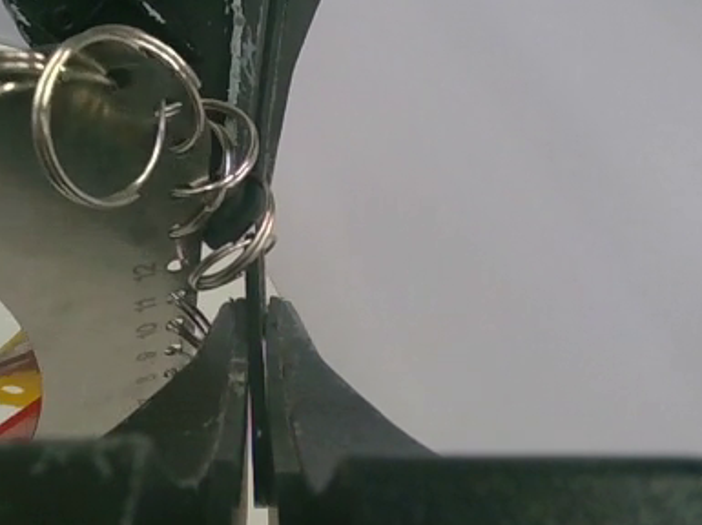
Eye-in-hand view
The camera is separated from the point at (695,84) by 66.1 cm.
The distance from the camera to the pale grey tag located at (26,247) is 13.4 cm.
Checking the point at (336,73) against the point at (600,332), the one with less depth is the point at (600,332).
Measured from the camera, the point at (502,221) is 75.6 cm away.
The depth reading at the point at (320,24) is 87.0 cm.
